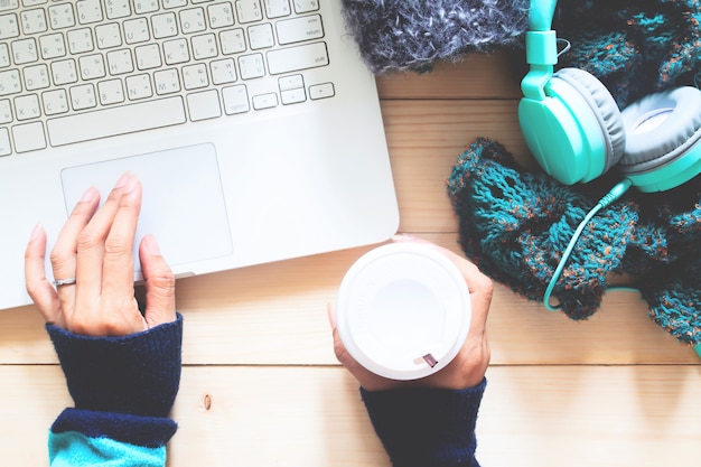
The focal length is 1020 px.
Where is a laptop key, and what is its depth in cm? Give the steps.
Pixel: (115, 121)
Opposite edges: (48, 133), (184, 109)
Size in pixels = √((184 - 48)² + (133 - 109)²) = 138 px
Actual size ≈ 9.8 cm
Distance = focal length × actual size / size in pixels = 1020 × 9.8 / 138 = 72.4 cm
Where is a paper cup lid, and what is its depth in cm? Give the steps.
Pixel: (403, 310)
Opposite edges: (396, 379), (410, 243)
Size in pixels = √((410 - 396)² + (379 - 243)²) = 137 px
Actual size ≈ 8.6 cm
Distance = focal length × actual size / size in pixels = 1020 × 8.6 / 137 = 64.0 cm
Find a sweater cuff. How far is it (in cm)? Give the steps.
Pixel: (122, 369)
Opposite edges: (61, 365), (179, 372)
Size in pixels = √((179 - 61)² + (372 - 365)²) = 118 px
Actual size ≈ 8.5 cm
Distance = focal length × actual size / size in pixels = 1020 × 8.5 / 118 = 73.5 cm
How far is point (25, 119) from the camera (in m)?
0.718
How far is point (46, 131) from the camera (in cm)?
72.0
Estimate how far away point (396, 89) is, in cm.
75.3
